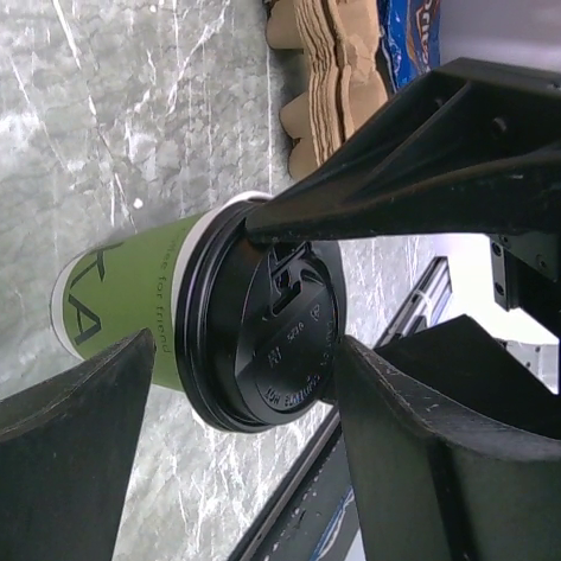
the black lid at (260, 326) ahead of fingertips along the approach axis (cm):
0.9
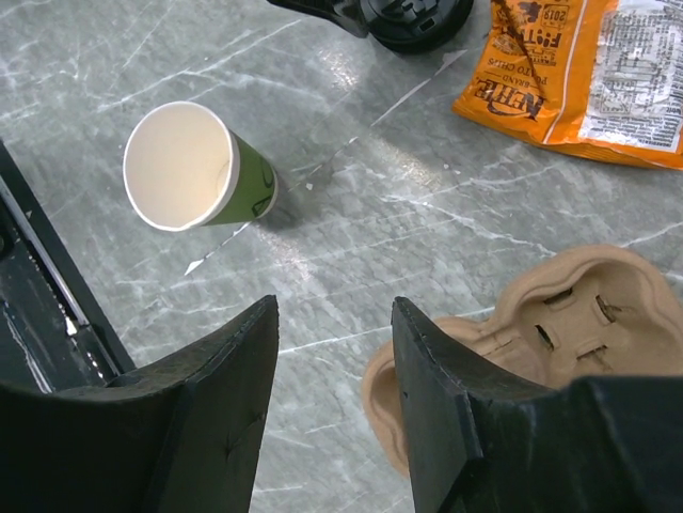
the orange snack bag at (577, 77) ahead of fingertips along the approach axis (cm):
21.7
